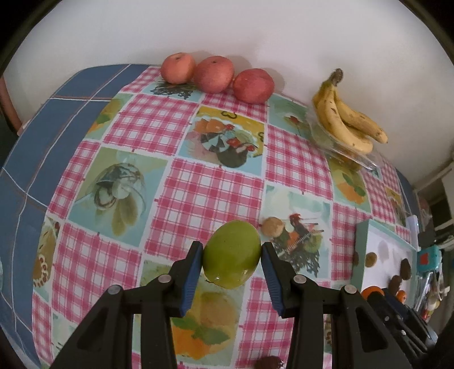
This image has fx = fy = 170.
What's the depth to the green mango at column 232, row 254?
Approx. 4.0 in.
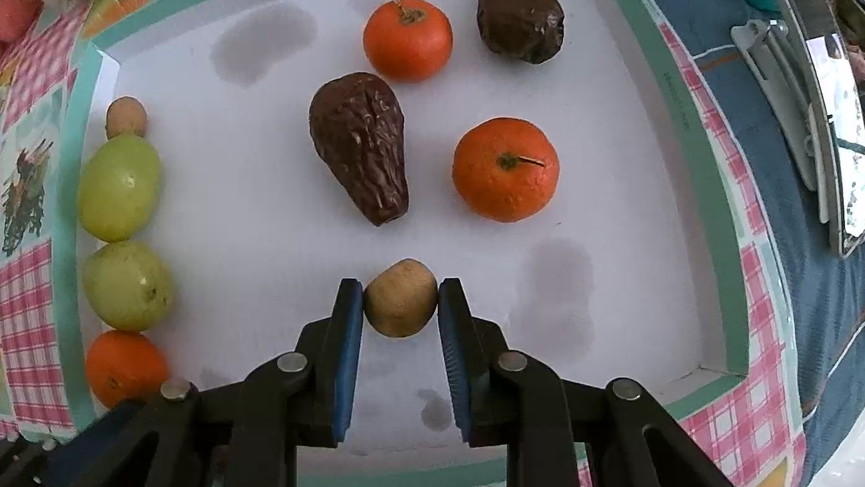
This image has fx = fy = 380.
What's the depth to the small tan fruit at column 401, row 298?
Approx. 4.6 in.
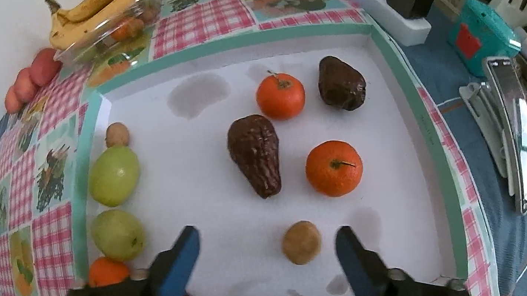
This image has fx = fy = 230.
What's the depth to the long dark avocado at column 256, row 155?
Approx. 5.6 in.
